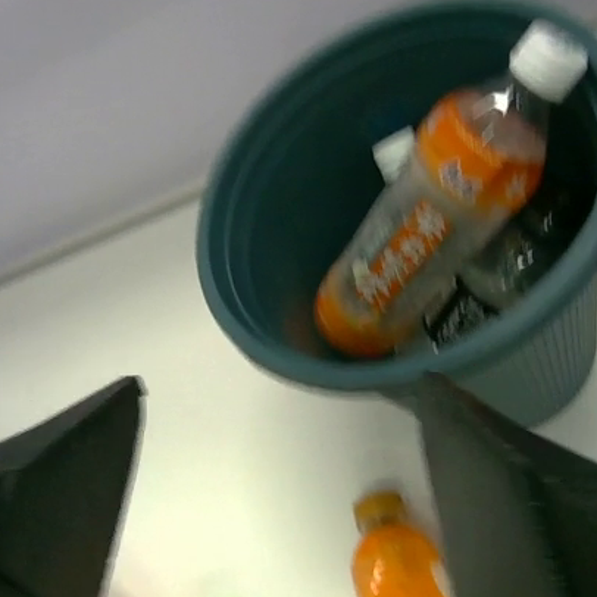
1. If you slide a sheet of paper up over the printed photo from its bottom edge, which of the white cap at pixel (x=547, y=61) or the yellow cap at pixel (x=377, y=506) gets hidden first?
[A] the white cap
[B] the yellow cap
B
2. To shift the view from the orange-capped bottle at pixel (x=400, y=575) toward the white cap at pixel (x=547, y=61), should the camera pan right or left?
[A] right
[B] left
A
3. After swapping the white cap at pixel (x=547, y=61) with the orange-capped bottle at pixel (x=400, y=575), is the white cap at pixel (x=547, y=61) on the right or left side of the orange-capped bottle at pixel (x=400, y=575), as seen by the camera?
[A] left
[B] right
A
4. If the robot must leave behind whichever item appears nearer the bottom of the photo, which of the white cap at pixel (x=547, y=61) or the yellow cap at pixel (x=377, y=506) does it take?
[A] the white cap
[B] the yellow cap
A
